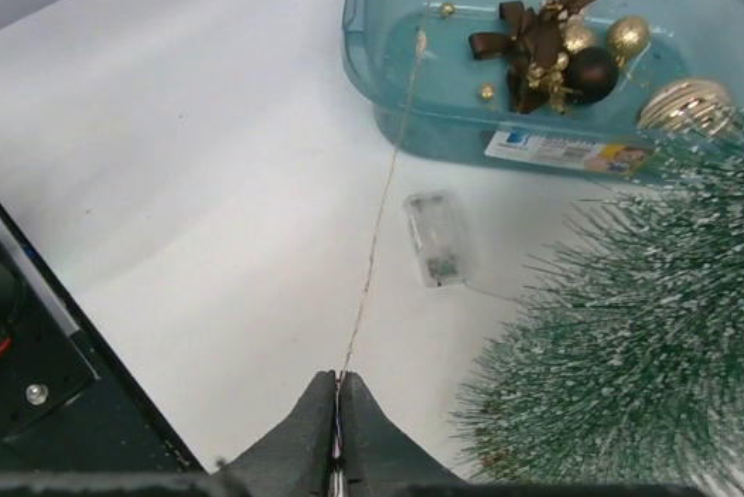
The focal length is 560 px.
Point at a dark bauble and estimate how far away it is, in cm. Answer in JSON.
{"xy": [591, 72], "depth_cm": 47.4}
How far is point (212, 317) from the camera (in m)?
0.42
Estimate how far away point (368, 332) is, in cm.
41.6
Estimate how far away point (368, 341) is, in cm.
41.3
